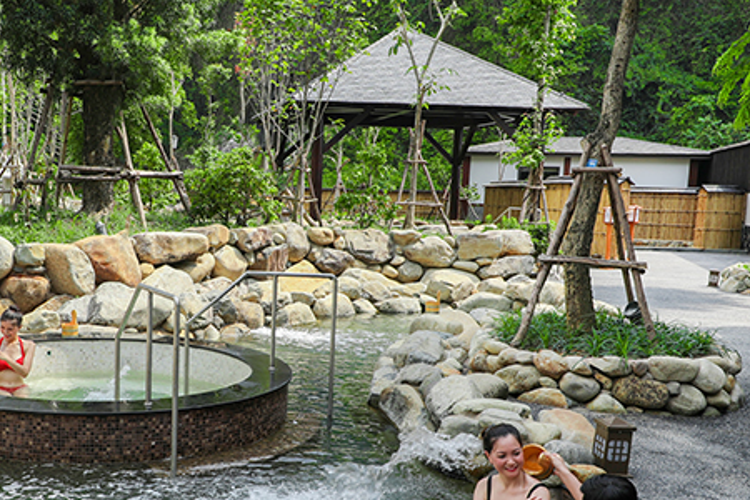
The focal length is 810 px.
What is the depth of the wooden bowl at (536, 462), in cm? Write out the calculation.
Edge pixels: (538, 444), (538, 480)
True span ≈ 17.6 cm
Span in the image = 480 - 444 = 36 px
Distance = focal length · true span / span in the image = 810 · 17.6 / 36 = 396.0 cm
